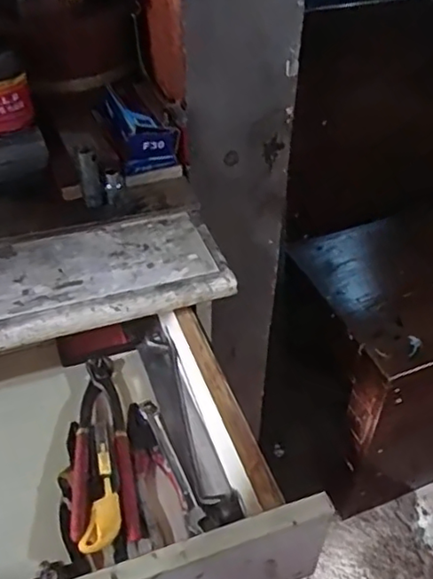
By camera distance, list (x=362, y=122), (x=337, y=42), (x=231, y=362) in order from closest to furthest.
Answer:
(x=231, y=362)
(x=337, y=42)
(x=362, y=122)

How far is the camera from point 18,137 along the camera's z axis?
72.5cm

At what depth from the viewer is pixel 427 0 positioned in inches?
45.88

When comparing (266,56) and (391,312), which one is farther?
(391,312)

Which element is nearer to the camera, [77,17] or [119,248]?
[119,248]

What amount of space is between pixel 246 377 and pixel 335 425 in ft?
1.477

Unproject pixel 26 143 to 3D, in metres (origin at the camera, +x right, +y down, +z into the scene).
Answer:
(-0.224, -0.171, 0.725)

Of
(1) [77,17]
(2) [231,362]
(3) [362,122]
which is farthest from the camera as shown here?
(3) [362,122]

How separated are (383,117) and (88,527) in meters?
1.186

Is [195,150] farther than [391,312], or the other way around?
[391,312]

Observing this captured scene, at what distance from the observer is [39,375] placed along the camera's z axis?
706mm

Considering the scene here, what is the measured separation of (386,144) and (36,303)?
1125 mm

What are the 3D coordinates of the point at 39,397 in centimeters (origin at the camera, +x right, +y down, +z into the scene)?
(-19.8, 12.1, 67.3)

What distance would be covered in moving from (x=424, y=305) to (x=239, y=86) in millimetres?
700

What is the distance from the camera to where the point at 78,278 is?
2.066ft

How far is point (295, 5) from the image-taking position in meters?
0.667

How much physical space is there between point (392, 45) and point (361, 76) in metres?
0.082

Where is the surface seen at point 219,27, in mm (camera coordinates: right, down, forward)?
(4, -291, 681)

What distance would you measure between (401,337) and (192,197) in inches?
19.47

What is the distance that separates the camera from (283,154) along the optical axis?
0.789 metres

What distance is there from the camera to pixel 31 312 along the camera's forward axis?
591 millimetres

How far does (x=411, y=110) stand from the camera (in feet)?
4.631

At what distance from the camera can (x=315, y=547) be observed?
50.5cm
